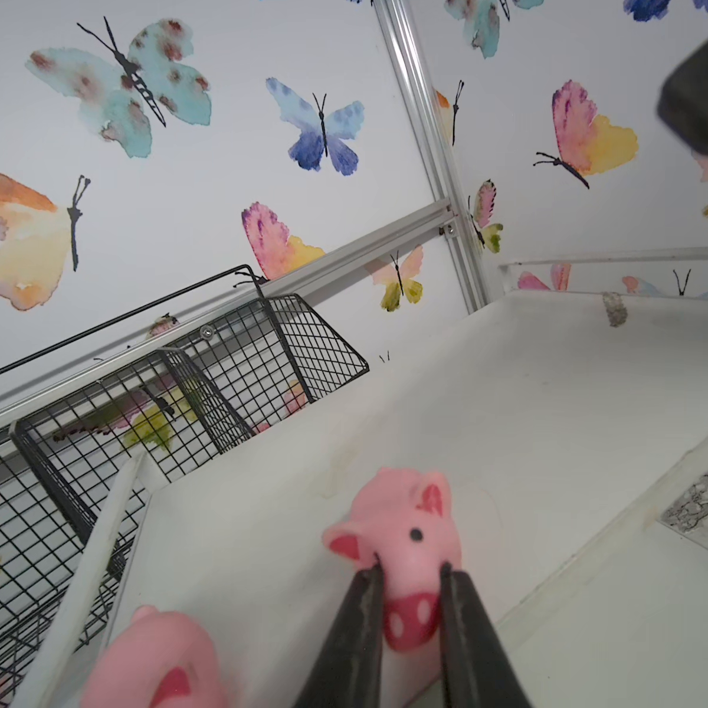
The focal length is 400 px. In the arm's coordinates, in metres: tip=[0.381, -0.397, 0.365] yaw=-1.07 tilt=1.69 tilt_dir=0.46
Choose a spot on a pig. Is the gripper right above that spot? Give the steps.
Pig: pixel (403, 526)
Where the gripper would land: (406, 585)
Error right in the picture ≈ 0.003 m
Error up in the picture ≈ 0.005 m
Picture right, in the arm's axes = (cos(yaw), sin(yaw)) = (cos(-1.07), sin(-1.07)) = (0.480, -0.877)
Picture up, in the arm's axes = (-sin(yaw), cos(yaw)) = (0.877, 0.480)
Move = error right × picture right + error up × picture up = 0.003 × (0.480, -0.877) + 0.005 × (0.877, 0.480) = (0.006, 0.000) m
New position = tip + move = (0.381, -0.397) + (0.006, 0.000) = (0.387, -0.397) m
Distance to move = √(0.006² + 0.000²) = 0.006 m
Lined up (within 0.02 m)? 0.006 < 0.02, so yes
